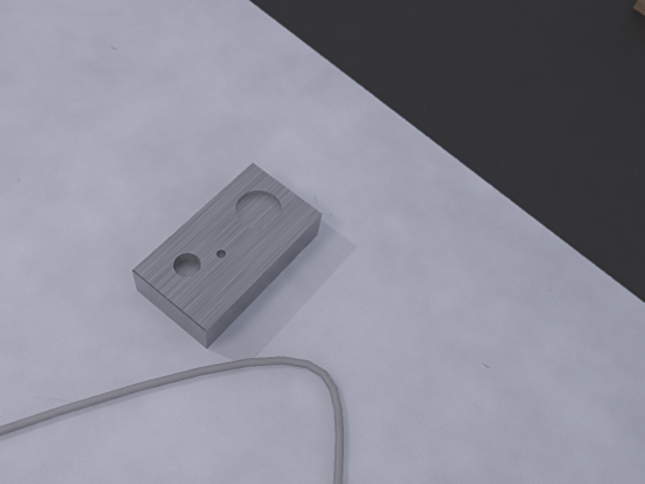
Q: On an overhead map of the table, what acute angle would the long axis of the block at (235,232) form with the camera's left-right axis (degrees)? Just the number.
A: 52
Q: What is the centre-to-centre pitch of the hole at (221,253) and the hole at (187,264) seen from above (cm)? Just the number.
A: 1.8
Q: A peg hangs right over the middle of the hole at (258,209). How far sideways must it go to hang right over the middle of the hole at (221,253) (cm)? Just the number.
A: 3.3
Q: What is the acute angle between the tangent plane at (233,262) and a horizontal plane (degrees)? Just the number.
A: 0
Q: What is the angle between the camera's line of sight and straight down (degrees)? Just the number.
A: 31
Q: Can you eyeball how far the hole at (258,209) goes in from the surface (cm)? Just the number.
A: 0.3
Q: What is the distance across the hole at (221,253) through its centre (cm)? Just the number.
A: 0.5
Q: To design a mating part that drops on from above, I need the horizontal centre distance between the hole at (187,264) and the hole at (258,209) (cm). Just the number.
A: 4.9
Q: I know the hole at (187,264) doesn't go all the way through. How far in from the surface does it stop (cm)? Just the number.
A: 0.7
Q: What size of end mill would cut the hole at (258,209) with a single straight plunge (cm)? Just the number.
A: 2.4
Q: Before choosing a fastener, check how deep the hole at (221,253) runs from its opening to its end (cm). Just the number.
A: 0.3
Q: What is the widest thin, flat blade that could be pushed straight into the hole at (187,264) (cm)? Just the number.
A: 1.3
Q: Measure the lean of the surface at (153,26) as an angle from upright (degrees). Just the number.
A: 90
